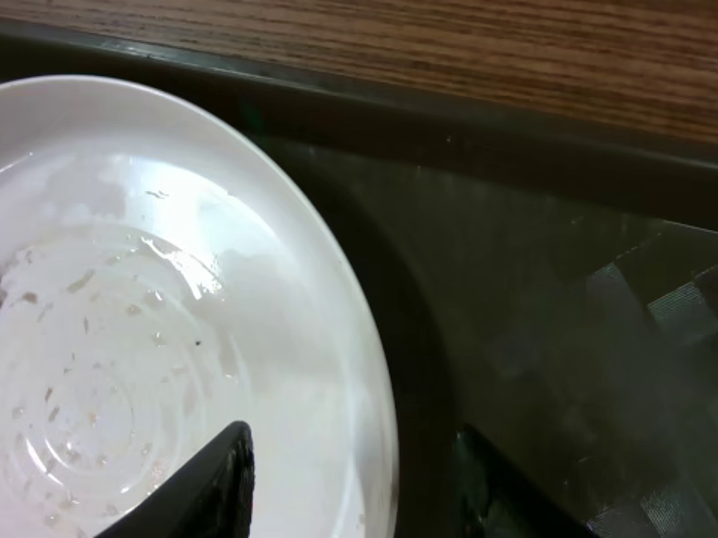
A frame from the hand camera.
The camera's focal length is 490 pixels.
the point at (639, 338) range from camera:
11.6 centimetres
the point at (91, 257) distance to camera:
14.0 centimetres
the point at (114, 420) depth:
13.7 centimetres
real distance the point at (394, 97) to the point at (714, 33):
7.8 centimetres
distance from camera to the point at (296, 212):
11.9 centimetres
